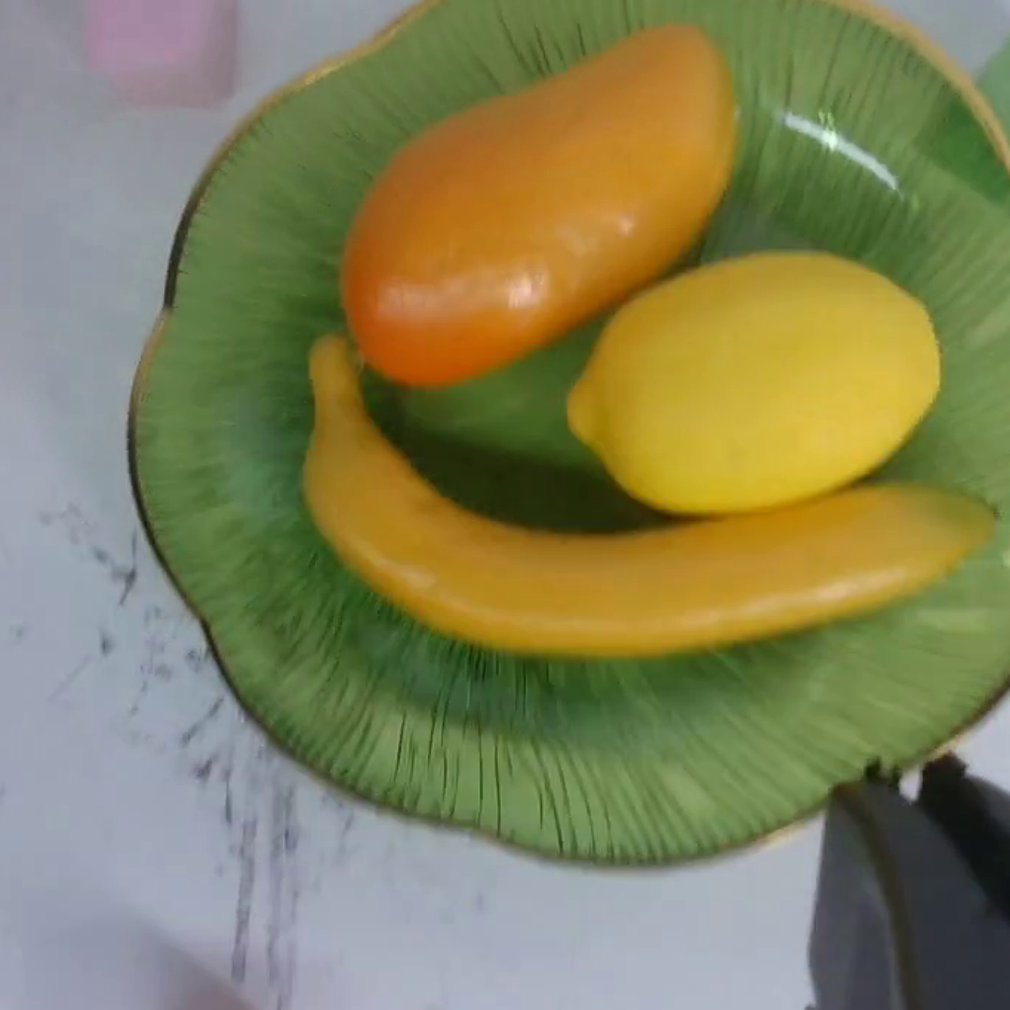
> To tow the lemon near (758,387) further from the centre of the photo, which side of it should the rope be tied to, right or left?
right
> Does a leftward nudge carry the banana toward the centre or away from the centre of the image?
toward the centre
> If the gripper ignored the item closer to the image's bottom edge, which of the lemon or the banana would it pick?
the lemon
> In a top-to-bottom list of what's in the photo, would the banana be placed after the lemon?
yes
